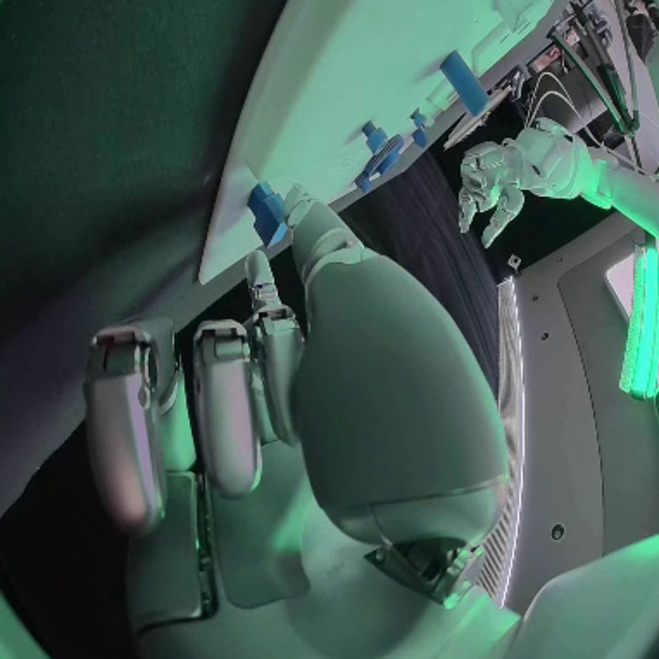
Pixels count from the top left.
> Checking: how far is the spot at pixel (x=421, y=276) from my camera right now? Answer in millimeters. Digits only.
1148
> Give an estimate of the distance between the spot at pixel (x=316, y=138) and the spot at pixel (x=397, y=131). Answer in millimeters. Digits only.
177
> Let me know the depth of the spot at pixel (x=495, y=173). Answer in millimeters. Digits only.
278
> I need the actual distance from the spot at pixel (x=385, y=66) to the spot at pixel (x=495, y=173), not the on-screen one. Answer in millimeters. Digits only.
329
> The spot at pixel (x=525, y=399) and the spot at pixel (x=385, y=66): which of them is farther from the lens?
spot at pixel (x=525, y=399)
